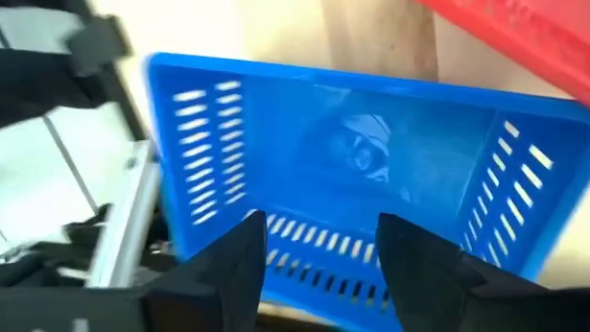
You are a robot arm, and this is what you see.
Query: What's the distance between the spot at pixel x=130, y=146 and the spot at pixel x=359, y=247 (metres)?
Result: It's about 0.184 metres.
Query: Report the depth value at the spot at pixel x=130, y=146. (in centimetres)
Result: Maybe 23.8 centimetres.
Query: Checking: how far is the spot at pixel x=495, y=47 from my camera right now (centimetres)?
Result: Approximately 7.8 centimetres.
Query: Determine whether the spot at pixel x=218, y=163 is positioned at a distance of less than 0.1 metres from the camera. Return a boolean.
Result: false
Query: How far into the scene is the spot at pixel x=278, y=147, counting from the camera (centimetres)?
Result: Estimated at 18.2 centimetres.
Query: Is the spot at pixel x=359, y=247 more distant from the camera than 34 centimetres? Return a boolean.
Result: false
